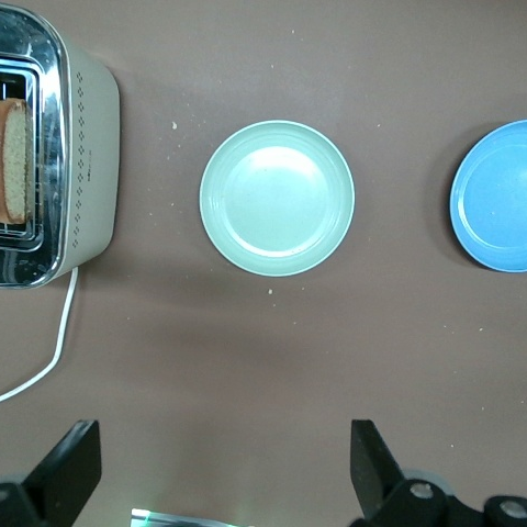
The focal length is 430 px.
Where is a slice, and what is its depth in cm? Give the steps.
Location: (2, 150)
Endpoints: (4, 100), (4, 223)
Size in pixels = 223 − 100 = 123 px
Physical size ≈ 9.9 cm
Distance from the camera = focal length × physical size ÷ size in pixels = 430 × 9.9 ÷ 123 = 34.6 cm
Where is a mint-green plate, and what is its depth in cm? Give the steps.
Location: (276, 192)
Endpoints: (277, 121), (277, 276)
Size in pixels = 276 − 121 = 155 px
Physical size ≈ 19.8 cm
Distance from the camera = focal length × physical size ÷ size in pixels = 430 × 19.8 ÷ 155 = 54.9 cm
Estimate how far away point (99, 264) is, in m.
0.58
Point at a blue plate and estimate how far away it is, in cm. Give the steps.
Location: (525, 197)
Endpoints: (524, 121), (524, 270)
Size in pixels = 270 − 121 = 149 px
Physical size ≈ 19.7 cm
Distance from the camera = focal length × physical size ÷ size in pixels = 430 × 19.7 ÷ 149 = 56.9 cm
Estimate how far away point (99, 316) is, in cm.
59.7
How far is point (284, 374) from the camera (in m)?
0.62
